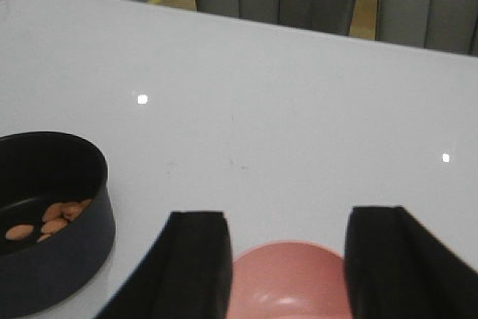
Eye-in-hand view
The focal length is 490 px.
### Is the salmon-pink bowl at x=290, y=313 left or right of the gripper, and by how much? (in cm) Tell me briefly.
Something like 0.7 centimetres to the right.

### What is the up/down distance the TCP must travel in the tool frame to align with the salmon-pink bowl at x=290, y=313? (in cm) Tell me briefly.
Looks like 24.4 centimetres down.

### In gripper-forward terms, how far away is the salmon-pink bowl at x=290, y=313 from the tips? (in cm) Tell me briefly.
That'd be 24.3 centimetres.

